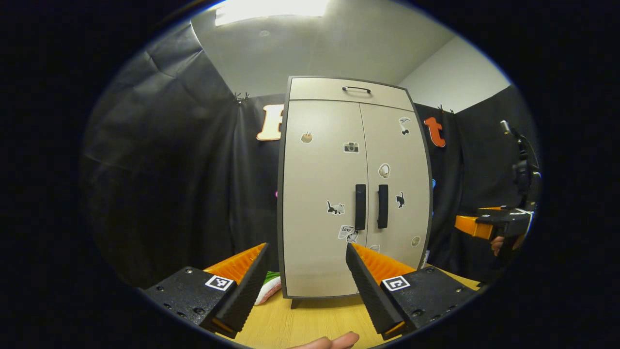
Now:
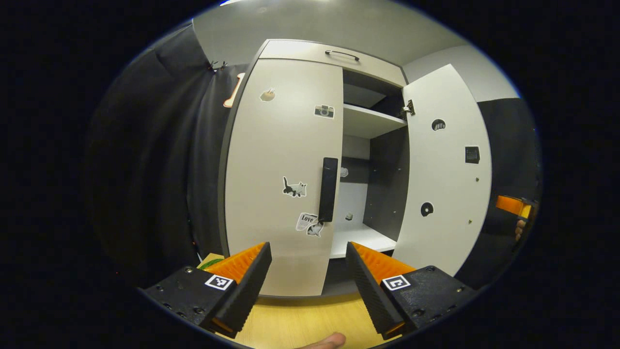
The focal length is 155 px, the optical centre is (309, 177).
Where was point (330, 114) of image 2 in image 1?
[356, 149]
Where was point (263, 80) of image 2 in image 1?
[299, 122]
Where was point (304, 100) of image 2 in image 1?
[334, 139]
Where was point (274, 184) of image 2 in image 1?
[320, 206]
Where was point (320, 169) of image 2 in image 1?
[353, 193]
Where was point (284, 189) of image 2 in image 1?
[328, 209]
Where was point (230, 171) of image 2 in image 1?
[286, 199]
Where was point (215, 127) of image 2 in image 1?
[252, 158]
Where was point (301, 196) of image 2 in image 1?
[341, 213]
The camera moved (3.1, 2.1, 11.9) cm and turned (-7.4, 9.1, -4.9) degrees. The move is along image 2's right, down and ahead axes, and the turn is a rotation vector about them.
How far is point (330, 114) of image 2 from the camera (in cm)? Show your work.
Same point in image 1: (356, 149)
Lens distortion: too large to triangulate
Depth ≈ 33.3 cm
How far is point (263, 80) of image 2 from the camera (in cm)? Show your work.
Same point in image 1: (299, 122)
Lens distortion: too large to triangulate
Depth ≈ 30.2 cm
